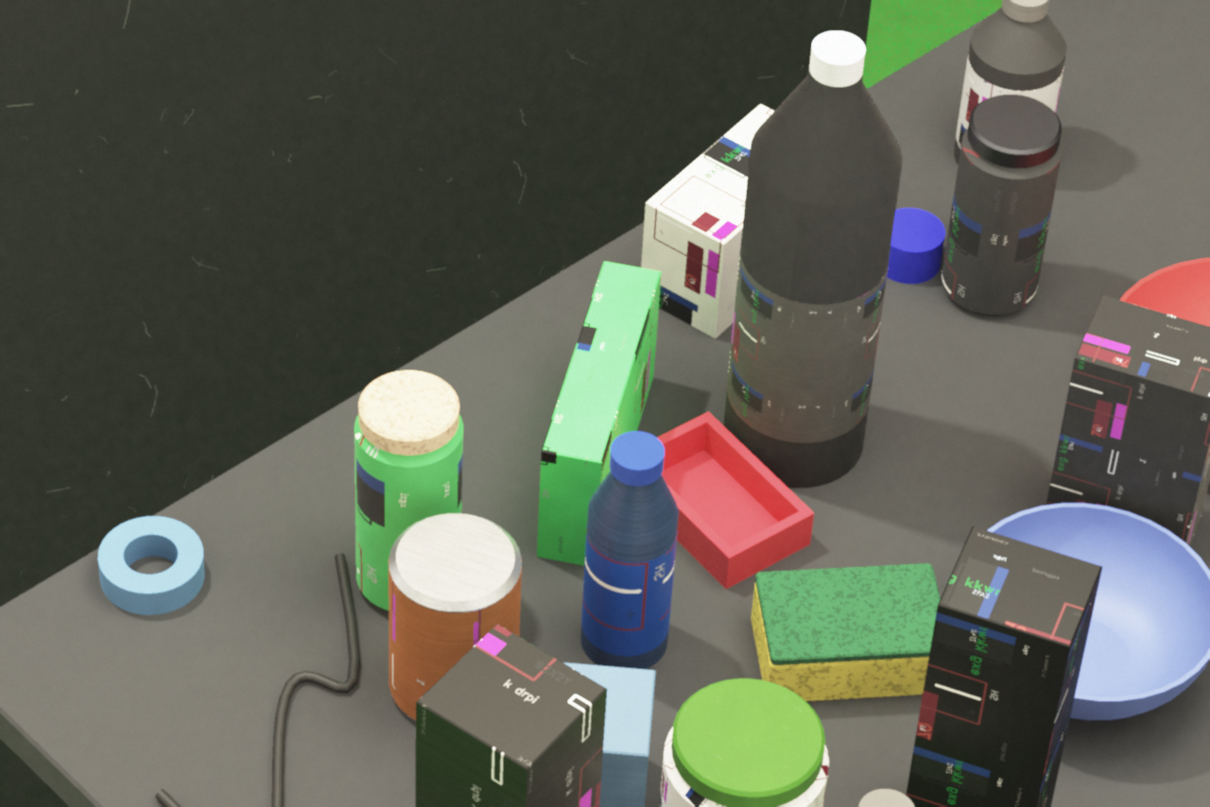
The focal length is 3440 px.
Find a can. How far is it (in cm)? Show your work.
Position in the image: (446, 597)
Edges: (388, 617), (519, 617)
Span in the image = 519 - 388 = 131 px
True span ≈ 7.3 cm
Depth = focal length * true span / span in the image = 3440 * 7.3 / 131 = 191.7 cm
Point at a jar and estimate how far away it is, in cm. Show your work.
Position in the image: (1002, 204)
Edges: (982, 313), (1021, 95)
Span in the image = sqrt((1021 - 982)^2 + (313 - 95)^2) = 221 px
True span ≈ 14.7 cm
Depth = focal length * true span / span in the image = 3440 * 14.7 / 221 = 228.8 cm
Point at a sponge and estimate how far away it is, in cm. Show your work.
Position in the image: (846, 629)
Edges: (843, 568), (850, 697)
Span in the image = sqrt((850 - 843)^2 + (697 - 568)^2) = 129 px
True span ≈ 7.7 cm
Depth = focal length * true span / span in the image = 3440 * 7.7 / 129 = 205.3 cm
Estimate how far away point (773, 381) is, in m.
2.056
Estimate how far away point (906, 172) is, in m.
2.328
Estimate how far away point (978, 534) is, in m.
1.800
